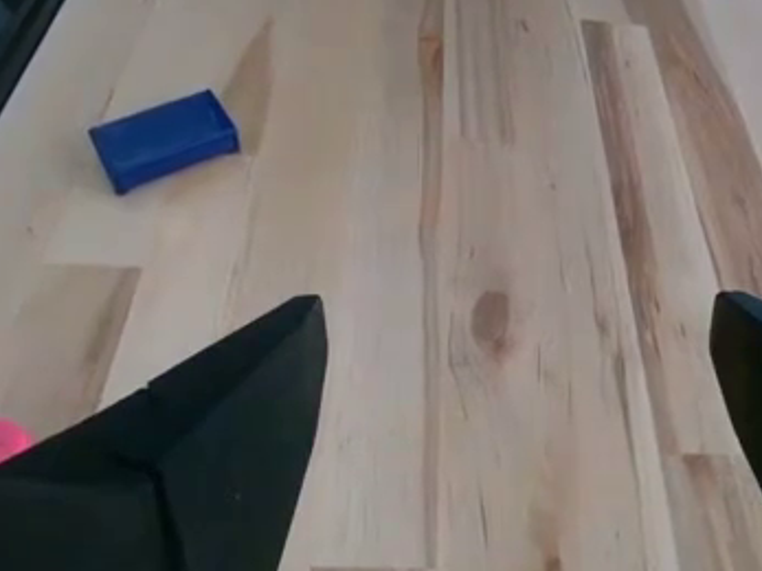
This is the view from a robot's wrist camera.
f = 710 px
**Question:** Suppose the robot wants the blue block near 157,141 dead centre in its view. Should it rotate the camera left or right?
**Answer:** left

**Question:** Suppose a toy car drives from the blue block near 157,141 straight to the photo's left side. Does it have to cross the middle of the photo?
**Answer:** no

